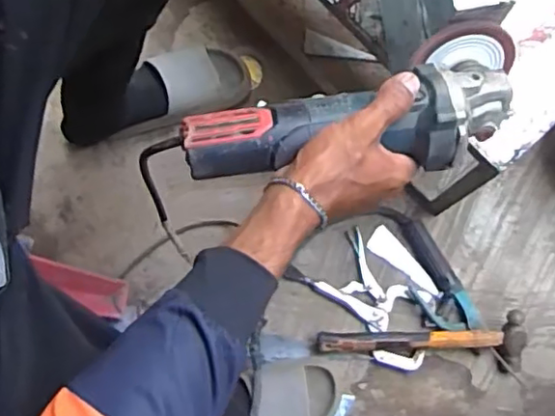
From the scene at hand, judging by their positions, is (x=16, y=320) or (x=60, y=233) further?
(x=60, y=233)

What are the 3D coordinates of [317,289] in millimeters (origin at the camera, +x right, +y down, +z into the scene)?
(65, 131, 998)

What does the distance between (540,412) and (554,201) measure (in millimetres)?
342

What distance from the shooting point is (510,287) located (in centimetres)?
100.2

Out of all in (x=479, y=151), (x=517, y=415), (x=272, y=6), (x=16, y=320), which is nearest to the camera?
(x=16, y=320)

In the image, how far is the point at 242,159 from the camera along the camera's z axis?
471 mm

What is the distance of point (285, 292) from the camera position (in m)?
1.013

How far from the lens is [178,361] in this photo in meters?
0.390

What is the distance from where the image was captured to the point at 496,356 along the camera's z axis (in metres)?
0.957

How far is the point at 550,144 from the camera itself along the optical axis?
1.019 meters

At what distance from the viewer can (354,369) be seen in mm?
987

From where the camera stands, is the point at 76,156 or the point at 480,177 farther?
the point at 76,156

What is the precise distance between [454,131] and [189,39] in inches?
29.40

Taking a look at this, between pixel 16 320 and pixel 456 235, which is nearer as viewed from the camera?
pixel 16 320

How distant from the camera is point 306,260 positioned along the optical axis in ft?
3.302

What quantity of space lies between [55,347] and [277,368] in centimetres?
53.5

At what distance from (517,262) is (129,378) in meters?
0.792

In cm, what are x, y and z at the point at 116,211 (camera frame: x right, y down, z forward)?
(-27.1, 0.6, 104.3)

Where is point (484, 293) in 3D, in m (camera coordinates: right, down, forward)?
(0.339, 0.141, 1.002)

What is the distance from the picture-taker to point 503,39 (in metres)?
0.509

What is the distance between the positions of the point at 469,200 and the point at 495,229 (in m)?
0.064

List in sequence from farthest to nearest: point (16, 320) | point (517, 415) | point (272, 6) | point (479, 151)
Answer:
point (272, 6) > point (517, 415) > point (479, 151) > point (16, 320)

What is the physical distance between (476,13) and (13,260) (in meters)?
0.429
